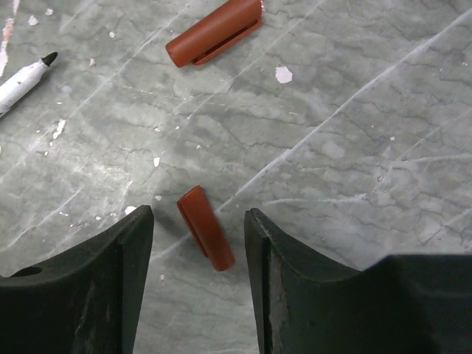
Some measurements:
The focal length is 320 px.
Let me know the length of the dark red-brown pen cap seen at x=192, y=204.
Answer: 4.1cm
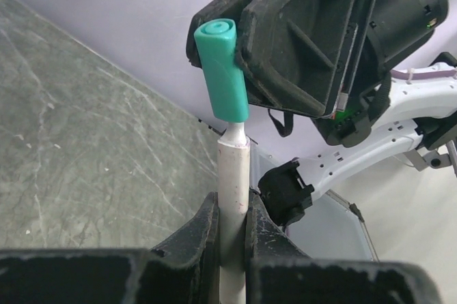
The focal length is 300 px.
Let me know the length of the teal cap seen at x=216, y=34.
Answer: 3.1cm
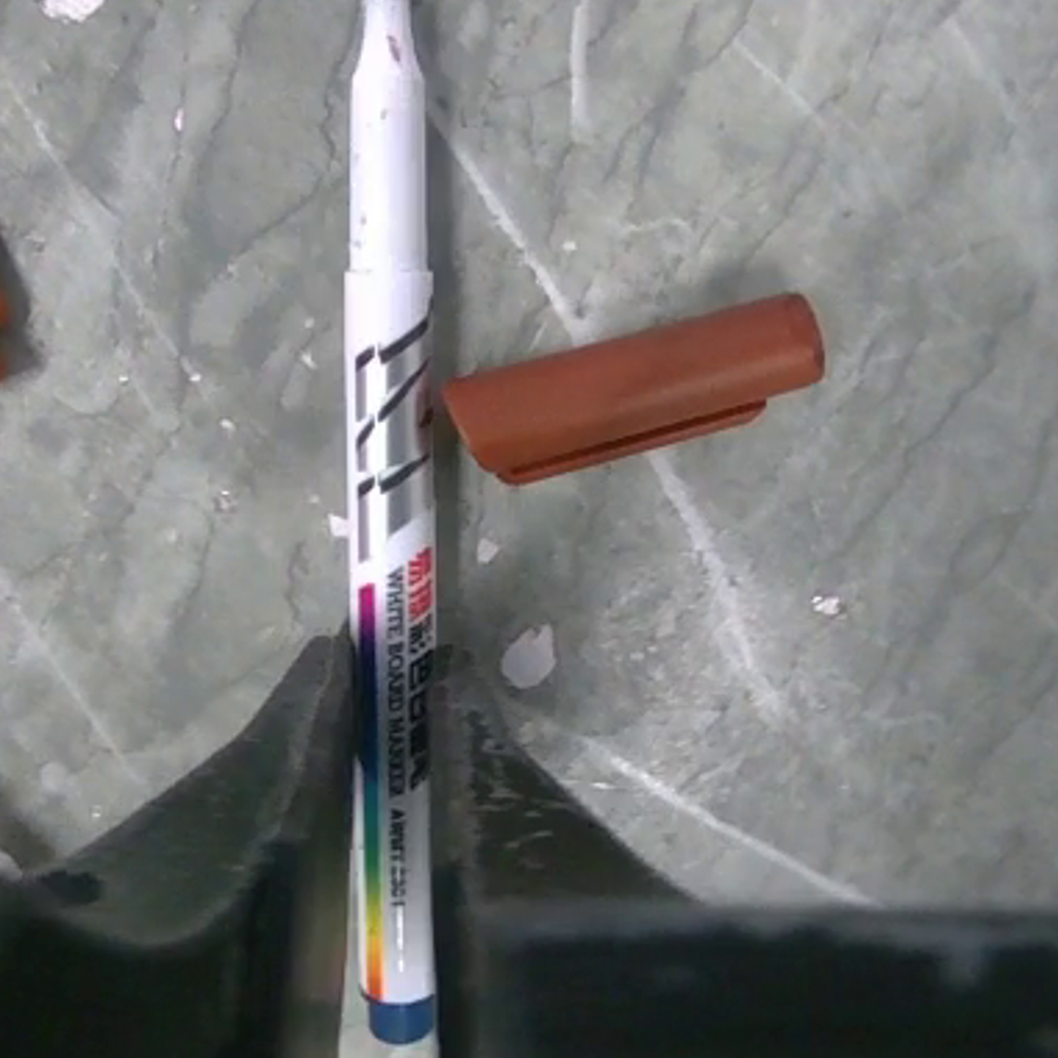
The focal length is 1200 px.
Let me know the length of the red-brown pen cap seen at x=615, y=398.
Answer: 4.1cm
